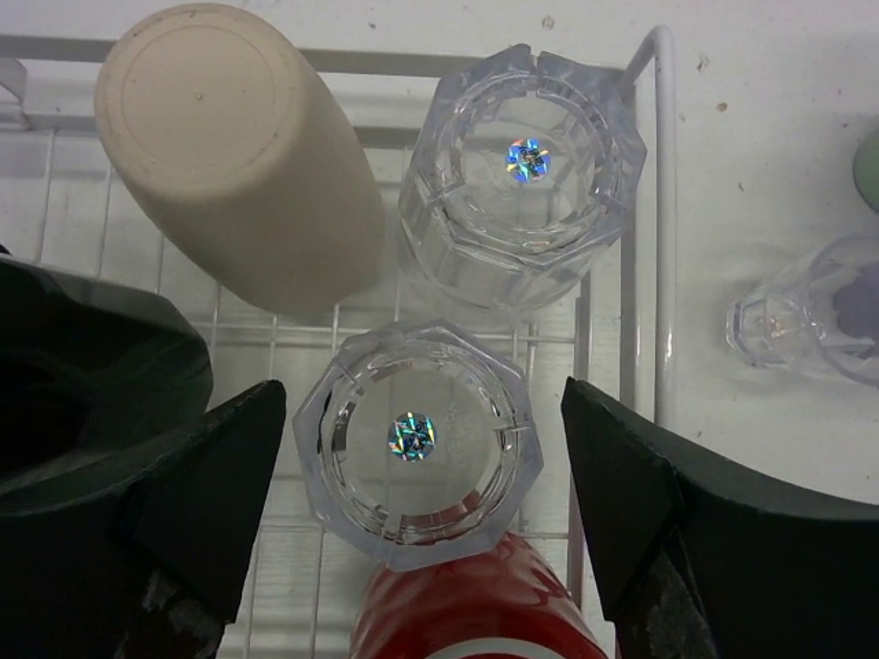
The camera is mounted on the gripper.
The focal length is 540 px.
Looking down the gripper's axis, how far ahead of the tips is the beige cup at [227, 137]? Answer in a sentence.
For the fingertips to be even with the beige cup at [227, 137], the arm must advance 3.7 cm.
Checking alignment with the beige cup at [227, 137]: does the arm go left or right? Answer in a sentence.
With the gripper as reference, the beige cup at [227, 137] sits to the left.
